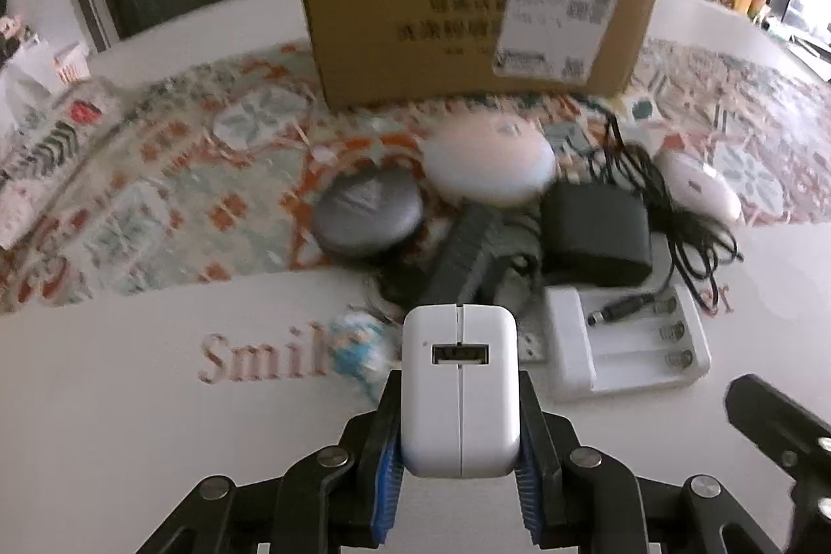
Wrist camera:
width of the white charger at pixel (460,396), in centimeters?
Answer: 2.7 centimeters
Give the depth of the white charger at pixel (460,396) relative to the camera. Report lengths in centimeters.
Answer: 8.9 centimeters
